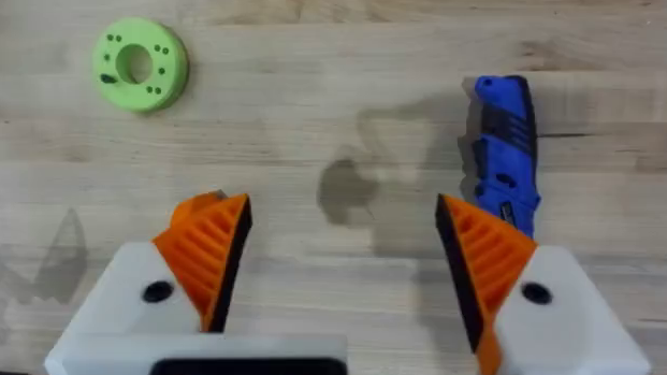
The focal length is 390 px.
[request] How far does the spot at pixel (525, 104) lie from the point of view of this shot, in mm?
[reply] 329 mm
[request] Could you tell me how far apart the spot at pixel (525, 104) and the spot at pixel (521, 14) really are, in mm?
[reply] 90 mm
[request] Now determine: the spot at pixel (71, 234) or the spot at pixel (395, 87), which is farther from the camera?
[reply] The spot at pixel (71, 234)
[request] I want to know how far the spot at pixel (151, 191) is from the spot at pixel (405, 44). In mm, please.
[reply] 297 mm
